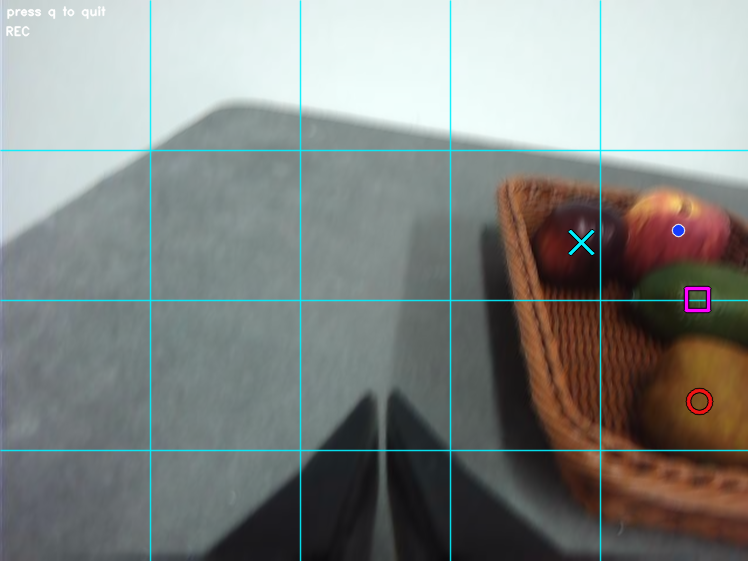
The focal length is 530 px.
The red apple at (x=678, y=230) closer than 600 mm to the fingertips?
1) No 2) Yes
2)
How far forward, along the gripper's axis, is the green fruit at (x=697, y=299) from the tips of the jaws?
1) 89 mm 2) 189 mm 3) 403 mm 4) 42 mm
2)
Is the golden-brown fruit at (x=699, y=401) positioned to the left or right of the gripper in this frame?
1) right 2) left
1)
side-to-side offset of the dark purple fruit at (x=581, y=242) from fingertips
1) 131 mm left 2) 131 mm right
2)
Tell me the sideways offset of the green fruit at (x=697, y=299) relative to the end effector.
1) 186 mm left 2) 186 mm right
2)
